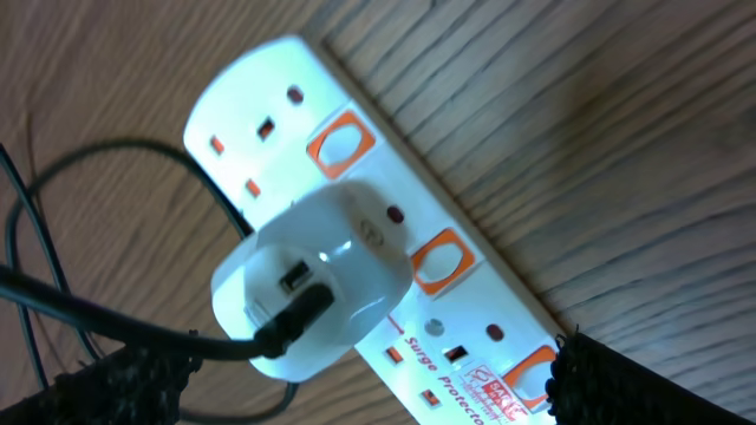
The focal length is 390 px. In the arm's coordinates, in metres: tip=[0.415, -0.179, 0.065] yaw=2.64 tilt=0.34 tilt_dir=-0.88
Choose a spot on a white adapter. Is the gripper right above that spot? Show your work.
White adapter: at (314, 278)
Where the gripper would land: (397, 306)
Gap right in the image ≈ -0.022 m
Gap up in the image ≈ 0.009 m
Image right, in the arm's axes = (cos(yaw), sin(yaw)) = (cos(2.64), sin(2.64)) = (-0.877, 0.481)
Image up, in the arm's axes = (-sin(yaw), cos(yaw)) = (-0.481, -0.877)
Move = gap right × image right + gap up × image up = -0.022 × (-0.877, 0.481) + 0.009 × (-0.481, -0.877) = (0.015, -0.018) m
Target = tip + move = (0.415, -0.179) + (0.015, -0.018) = (0.430, -0.197) m
Length of the move = √(0.015² + (-0.018)²) = 0.023 m
Lined up (within 0.02 m)? 0.023 ≥ 0.02, so no
